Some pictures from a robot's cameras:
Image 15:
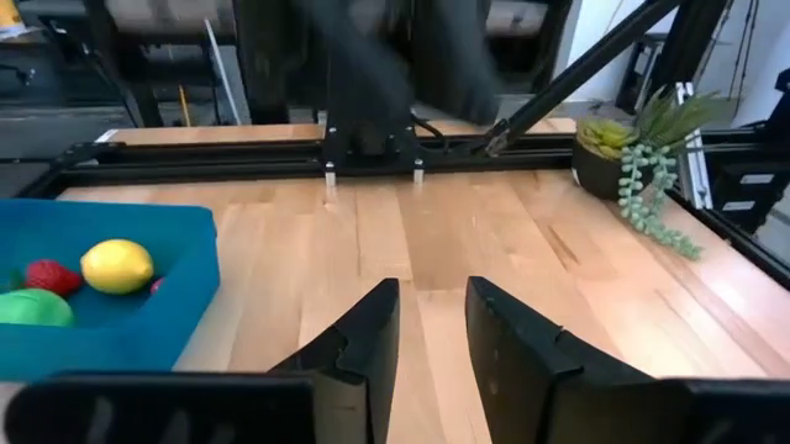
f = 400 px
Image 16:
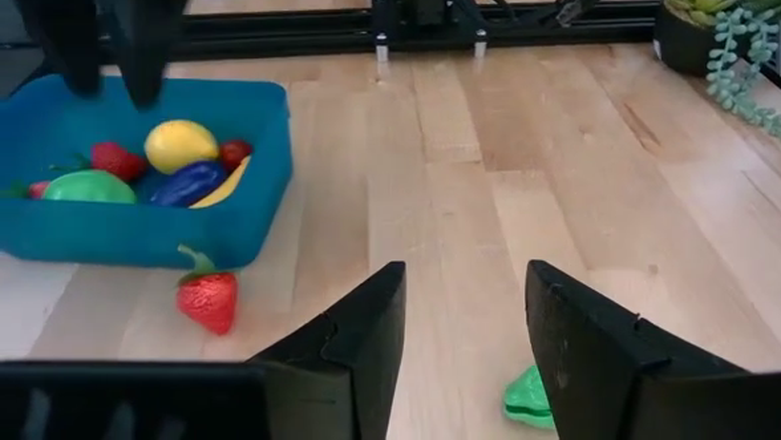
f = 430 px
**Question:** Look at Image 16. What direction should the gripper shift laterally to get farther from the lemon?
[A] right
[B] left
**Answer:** [A]

